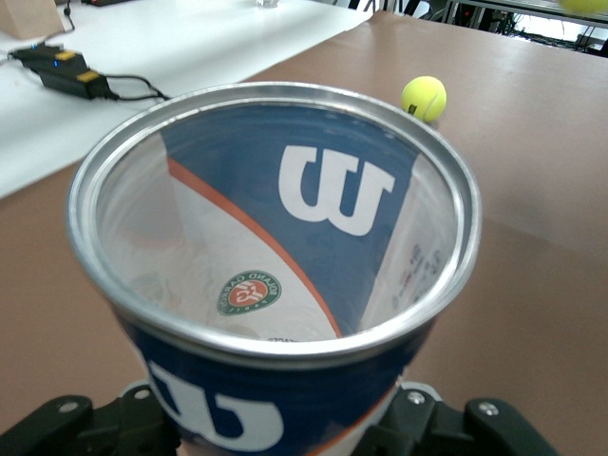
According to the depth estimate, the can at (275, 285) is 14.8 cm from the camera.
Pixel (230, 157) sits 12.1 cm from the camera.
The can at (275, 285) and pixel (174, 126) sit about 7.1 cm from each other.
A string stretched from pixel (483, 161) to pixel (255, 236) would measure 46.3 cm.
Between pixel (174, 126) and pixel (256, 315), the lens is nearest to pixel (174, 126).
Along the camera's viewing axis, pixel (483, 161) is 50.7 cm out.
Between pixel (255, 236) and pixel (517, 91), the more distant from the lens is pixel (517, 91).
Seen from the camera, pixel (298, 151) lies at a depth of 12.3 cm.
